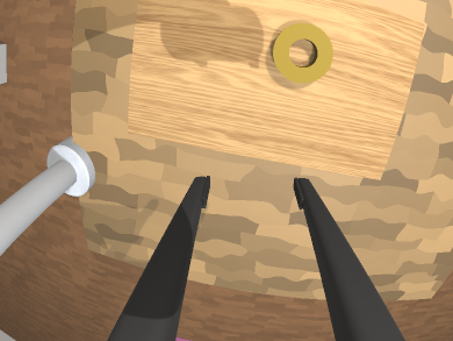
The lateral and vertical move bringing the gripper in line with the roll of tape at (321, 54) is 3.1 inches right and 2.3 inches up.
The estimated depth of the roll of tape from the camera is 11.3 inches.
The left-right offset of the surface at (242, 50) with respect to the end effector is 0.3 inches left.
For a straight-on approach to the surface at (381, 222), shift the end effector 8.1 inches right and 7.2 inches down.
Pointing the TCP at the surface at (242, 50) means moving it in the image up.
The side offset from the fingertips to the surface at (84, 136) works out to 9.6 inches left.
